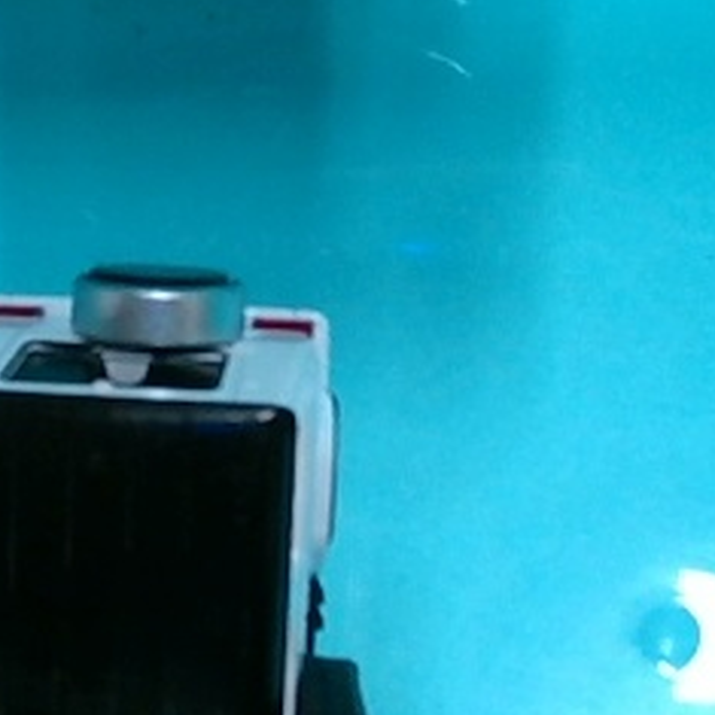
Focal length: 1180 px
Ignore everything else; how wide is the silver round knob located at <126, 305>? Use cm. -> 1.0
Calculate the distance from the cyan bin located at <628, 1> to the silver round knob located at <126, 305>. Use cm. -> 10.1
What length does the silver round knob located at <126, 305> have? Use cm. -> 2.1
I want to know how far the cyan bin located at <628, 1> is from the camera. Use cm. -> 18.6
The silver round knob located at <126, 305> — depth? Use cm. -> 14.1
